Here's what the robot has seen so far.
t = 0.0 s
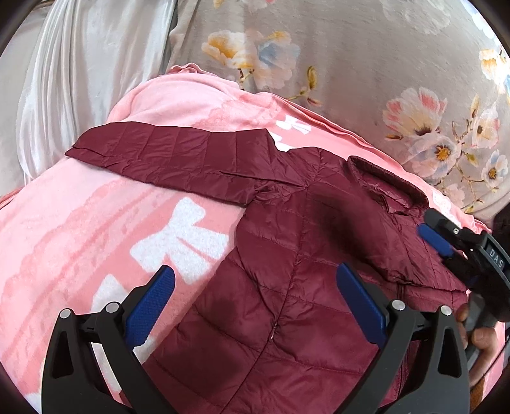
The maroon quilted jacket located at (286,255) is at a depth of 21.7 centimeters.
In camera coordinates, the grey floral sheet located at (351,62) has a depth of 35.4 centimeters.
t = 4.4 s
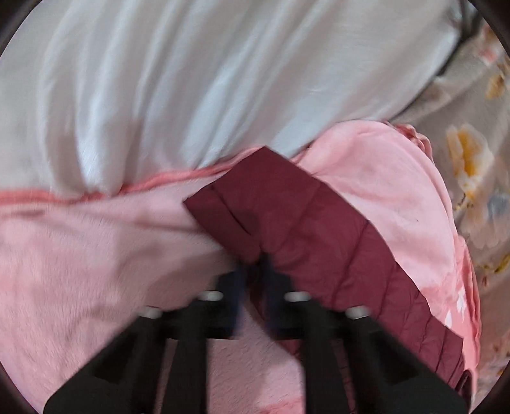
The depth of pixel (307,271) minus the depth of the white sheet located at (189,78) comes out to 3.1 centimeters.
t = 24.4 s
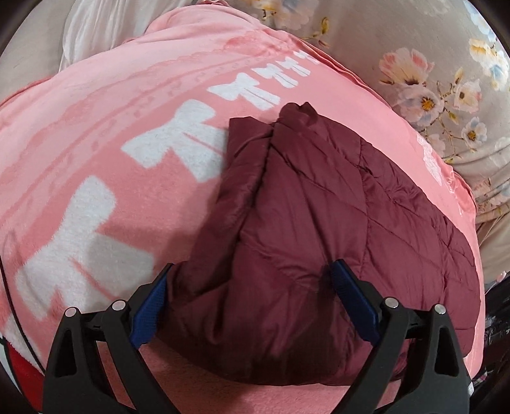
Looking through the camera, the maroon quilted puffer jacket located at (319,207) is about 12.0 centimeters away.
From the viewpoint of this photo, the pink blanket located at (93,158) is 12.5 centimeters away.
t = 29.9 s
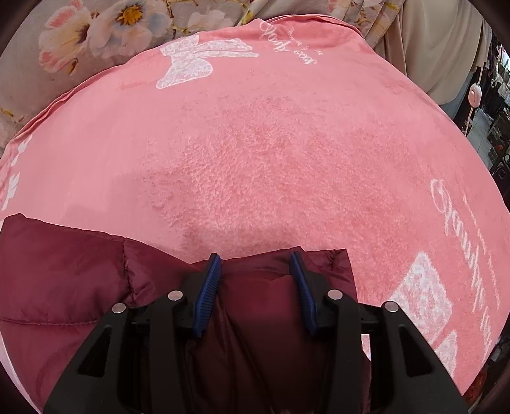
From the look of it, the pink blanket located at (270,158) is 18.4 centimeters from the camera.
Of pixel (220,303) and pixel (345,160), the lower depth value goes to pixel (220,303).
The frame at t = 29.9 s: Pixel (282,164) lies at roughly 18.1 centimeters from the camera.
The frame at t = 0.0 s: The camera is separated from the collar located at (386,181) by 38.7 centimeters.
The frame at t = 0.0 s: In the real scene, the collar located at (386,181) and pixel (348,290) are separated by 40.6 centimeters, point to point.
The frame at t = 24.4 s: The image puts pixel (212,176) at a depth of 15.9 centimeters.
